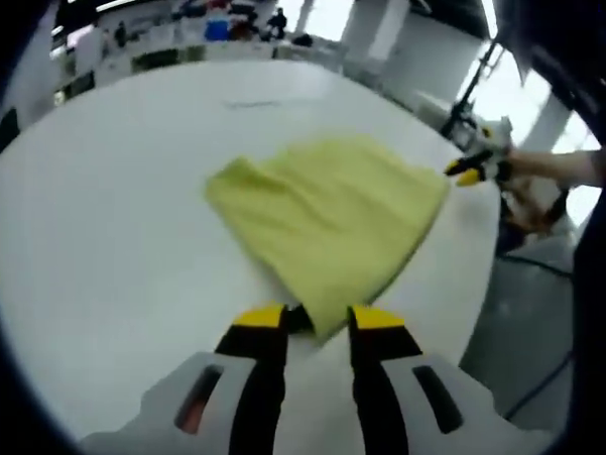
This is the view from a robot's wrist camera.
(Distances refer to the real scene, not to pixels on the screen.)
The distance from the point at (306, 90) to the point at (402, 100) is 4671 millimeters.
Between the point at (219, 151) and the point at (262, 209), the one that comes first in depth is the point at (262, 209).
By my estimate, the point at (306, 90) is 566 millimeters from the camera.
